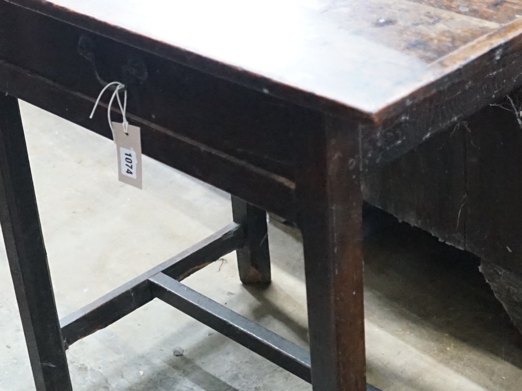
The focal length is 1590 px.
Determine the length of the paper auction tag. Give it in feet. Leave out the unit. 0.3
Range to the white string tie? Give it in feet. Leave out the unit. 6.6
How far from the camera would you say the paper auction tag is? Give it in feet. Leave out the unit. 6.8
